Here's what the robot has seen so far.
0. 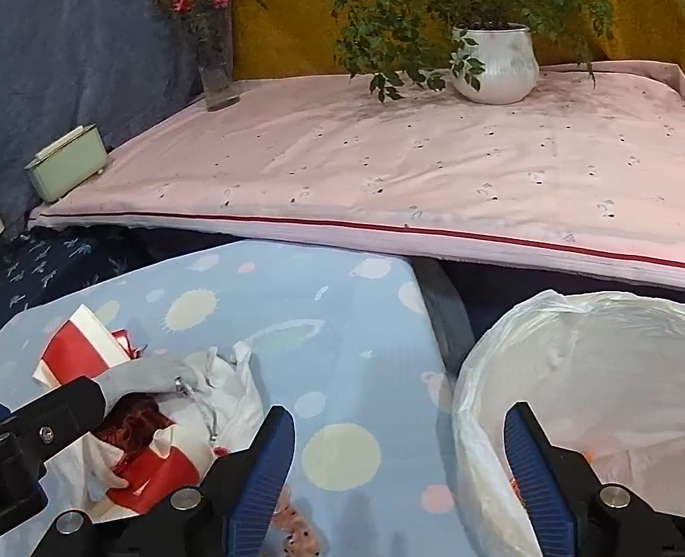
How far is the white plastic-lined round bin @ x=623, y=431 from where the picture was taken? roughly 0.342 meters
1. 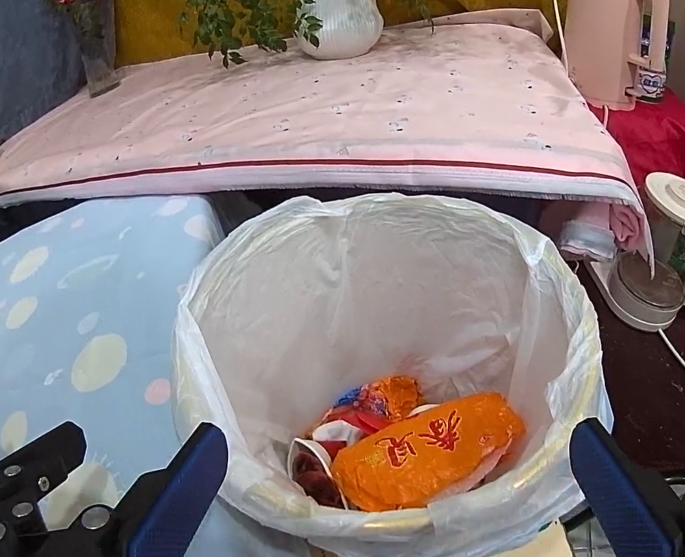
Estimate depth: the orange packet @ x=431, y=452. roughly 0.282 meters
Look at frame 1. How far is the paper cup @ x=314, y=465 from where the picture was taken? roughly 0.313 meters
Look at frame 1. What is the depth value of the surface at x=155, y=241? roughly 0.367 meters
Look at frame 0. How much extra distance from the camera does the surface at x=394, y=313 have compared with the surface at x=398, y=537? roughly 0.149 meters
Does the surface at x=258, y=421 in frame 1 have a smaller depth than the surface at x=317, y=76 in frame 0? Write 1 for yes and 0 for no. 1
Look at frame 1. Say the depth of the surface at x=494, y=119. roughly 0.398 meters
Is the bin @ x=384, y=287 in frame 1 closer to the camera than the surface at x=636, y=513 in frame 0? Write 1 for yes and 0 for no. 0
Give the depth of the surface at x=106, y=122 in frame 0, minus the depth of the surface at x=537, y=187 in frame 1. 0.685 meters
